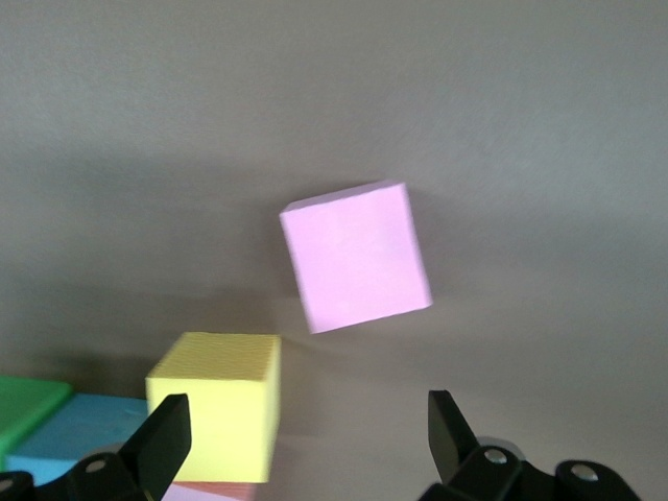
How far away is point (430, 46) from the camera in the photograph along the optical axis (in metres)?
0.230

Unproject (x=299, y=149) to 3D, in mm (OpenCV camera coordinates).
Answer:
(-22, -61, 241)

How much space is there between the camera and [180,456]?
0.452 feet

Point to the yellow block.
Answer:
[217,402]

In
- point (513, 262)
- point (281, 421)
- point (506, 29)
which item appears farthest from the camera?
point (281, 421)

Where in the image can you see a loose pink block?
(357, 256)

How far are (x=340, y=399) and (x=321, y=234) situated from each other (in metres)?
0.136

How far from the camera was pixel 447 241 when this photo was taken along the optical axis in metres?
0.254

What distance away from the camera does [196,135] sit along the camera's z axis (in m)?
0.240

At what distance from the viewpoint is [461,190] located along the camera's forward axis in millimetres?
247

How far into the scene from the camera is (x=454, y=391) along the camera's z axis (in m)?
0.275

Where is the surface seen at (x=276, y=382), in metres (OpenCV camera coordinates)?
(-0.038, 0.082, 0.254)

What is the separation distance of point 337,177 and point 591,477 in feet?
0.623

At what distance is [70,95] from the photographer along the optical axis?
0.235 m

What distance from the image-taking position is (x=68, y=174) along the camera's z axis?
0.244m

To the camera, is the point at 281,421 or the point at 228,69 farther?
the point at 281,421

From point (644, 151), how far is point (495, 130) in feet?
0.305

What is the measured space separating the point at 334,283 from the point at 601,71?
0.200 meters
